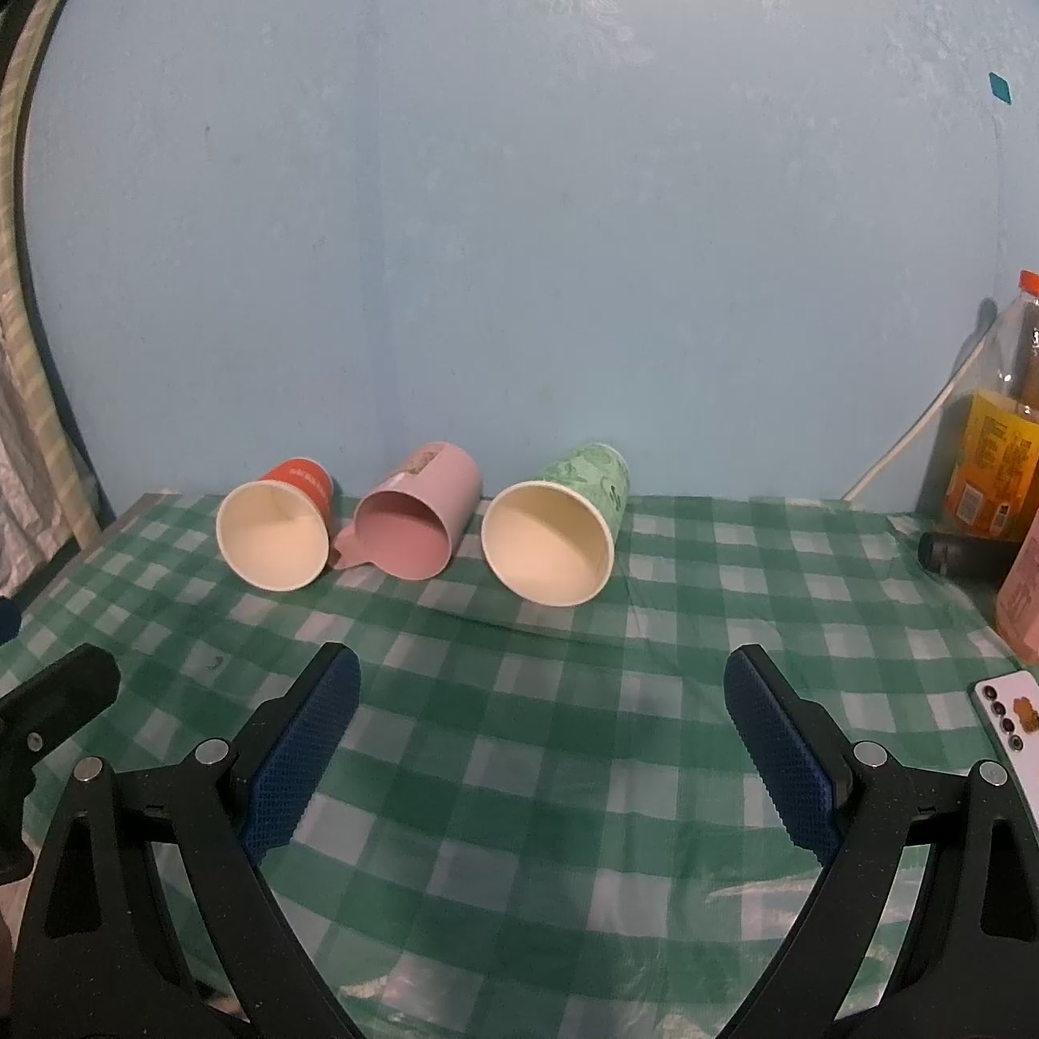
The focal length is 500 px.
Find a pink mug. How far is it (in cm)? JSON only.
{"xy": [412, 523], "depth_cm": 36.8}
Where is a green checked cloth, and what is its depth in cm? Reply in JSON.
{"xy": [548, 759], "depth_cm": 22.7}
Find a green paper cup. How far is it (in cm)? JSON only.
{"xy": [556, 535], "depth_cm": 36.7}
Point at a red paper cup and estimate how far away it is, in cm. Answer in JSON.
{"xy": [276, 531], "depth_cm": 34.1}
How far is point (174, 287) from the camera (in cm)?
34.8
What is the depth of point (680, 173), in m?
0.29
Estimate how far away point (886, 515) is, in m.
0.39
